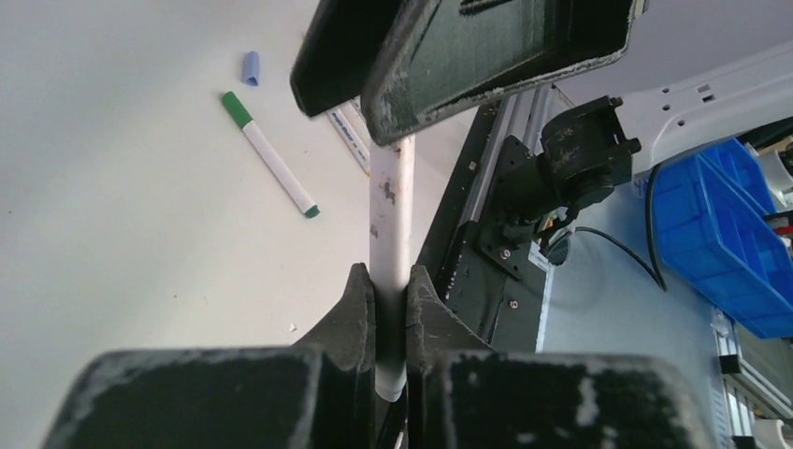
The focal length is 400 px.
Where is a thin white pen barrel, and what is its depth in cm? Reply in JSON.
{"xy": [393, 187], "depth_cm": 10.4}
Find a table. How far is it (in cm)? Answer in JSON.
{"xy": [112, 234], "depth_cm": 25.1}
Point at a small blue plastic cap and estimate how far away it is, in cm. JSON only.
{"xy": [251, 68], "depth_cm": 35.1}
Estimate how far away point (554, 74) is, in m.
0.117
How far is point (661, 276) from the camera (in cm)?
61.7
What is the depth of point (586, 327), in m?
0.478
